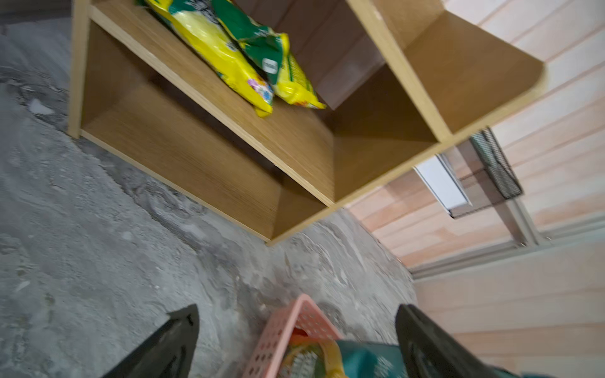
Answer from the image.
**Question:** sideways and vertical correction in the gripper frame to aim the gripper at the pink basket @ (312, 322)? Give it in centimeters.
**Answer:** right: 2.3 cm, down: 22.2 cm

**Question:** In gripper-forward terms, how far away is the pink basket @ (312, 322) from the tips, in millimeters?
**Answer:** approximately 143 mm

